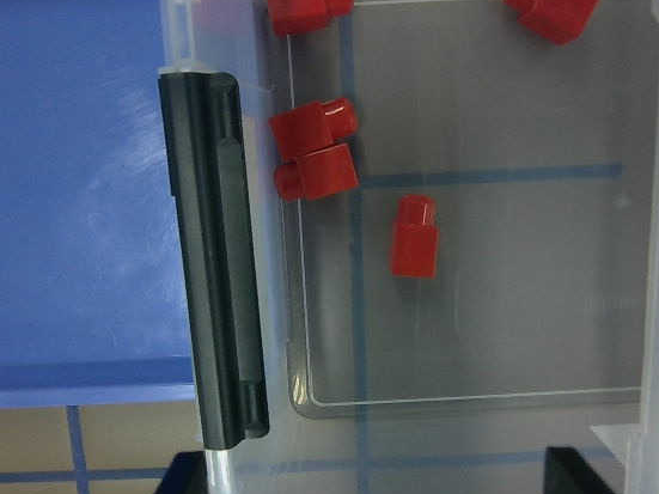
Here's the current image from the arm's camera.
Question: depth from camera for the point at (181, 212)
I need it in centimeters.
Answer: About 24.9 centimeters from the camera.

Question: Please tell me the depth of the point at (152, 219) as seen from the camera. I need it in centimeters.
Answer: Roughly 42.5 centimeters from the viewpoint.

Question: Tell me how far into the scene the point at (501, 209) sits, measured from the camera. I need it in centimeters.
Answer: The point at (501, 209) sits about 42.6 centimeters away.

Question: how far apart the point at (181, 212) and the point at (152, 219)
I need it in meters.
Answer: roughly 0.189 meters

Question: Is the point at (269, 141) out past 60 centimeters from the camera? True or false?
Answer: False

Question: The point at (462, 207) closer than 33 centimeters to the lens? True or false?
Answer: False

